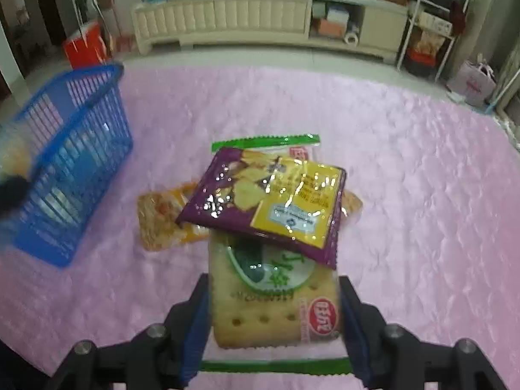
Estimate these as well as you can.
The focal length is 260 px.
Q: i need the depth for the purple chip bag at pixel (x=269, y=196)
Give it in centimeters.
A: 10.9 cm
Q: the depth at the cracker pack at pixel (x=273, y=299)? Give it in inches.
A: 3.6 in
